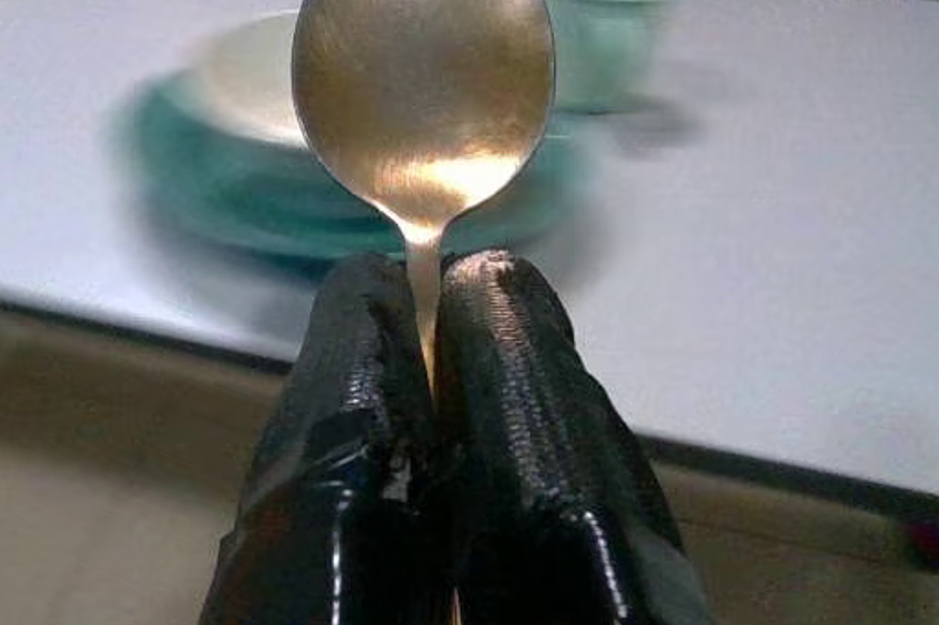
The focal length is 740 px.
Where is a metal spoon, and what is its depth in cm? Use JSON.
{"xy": [422, 48], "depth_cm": 11.7}
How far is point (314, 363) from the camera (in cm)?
6.7
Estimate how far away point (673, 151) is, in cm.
42.2
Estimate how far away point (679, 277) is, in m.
0.33
